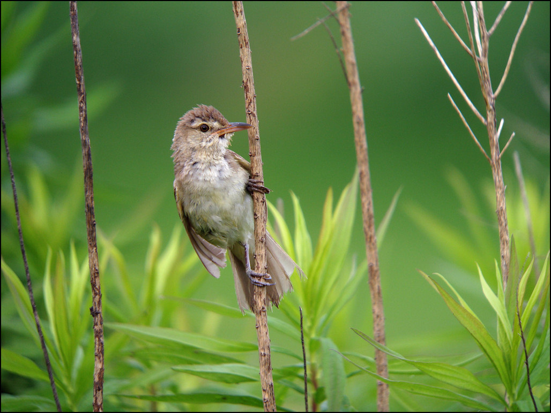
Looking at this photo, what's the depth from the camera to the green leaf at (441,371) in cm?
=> 59.0
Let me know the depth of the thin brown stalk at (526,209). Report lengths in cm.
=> 64.0
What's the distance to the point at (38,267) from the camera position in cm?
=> 88.7
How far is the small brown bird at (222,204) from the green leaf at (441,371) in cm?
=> 24.1
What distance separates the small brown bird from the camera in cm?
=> 70.4
